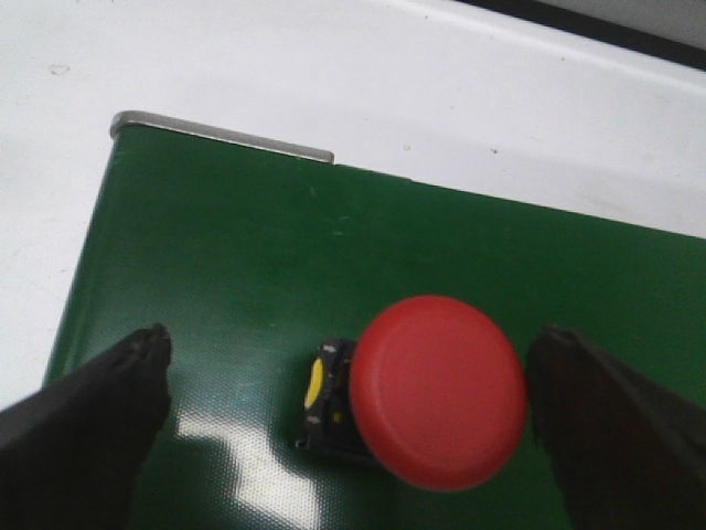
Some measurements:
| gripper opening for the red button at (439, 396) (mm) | 37 |
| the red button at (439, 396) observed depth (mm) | 107 |
